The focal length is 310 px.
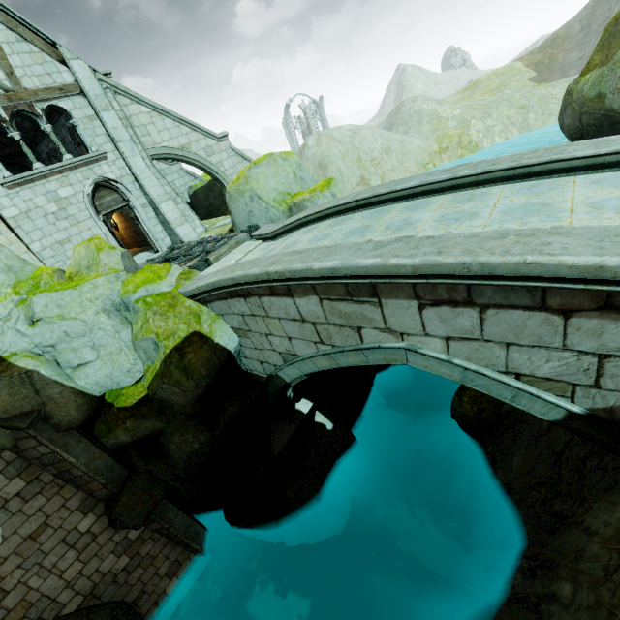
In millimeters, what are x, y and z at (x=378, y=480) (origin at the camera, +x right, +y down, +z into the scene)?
(2540, 6360, 11531)

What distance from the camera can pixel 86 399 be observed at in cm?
748

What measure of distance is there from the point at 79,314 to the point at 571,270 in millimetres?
8511

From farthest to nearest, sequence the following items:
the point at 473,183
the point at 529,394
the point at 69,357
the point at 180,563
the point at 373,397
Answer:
the point at 373,397 → the point at 180,563 → the point at 69,357 → the point at 473,183 → the point at 529,394

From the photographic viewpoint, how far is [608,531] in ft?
18.7

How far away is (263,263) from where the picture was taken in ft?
17.6

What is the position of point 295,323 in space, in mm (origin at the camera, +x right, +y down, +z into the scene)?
(-260, 242, 5730)

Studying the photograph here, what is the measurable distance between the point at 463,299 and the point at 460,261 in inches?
23.9

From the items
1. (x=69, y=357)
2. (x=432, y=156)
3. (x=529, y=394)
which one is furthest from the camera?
(x=432, y=156)

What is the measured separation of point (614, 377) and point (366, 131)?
45690 millimetres

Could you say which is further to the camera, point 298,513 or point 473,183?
point 298,513

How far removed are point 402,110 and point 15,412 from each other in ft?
180

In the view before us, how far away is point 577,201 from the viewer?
13.3 feet

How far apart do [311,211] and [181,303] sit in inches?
153

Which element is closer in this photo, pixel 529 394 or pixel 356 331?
pixel 529 394

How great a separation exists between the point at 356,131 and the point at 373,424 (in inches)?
1610

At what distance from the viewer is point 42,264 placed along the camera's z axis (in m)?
9.75

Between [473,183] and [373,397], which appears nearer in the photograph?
[473,183]

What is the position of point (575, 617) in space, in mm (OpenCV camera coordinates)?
(4540, 5252, 5293)

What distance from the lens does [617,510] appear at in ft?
19.0

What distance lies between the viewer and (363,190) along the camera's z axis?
23.7 feet

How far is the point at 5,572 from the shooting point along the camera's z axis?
691cm

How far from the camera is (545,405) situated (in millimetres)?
3770
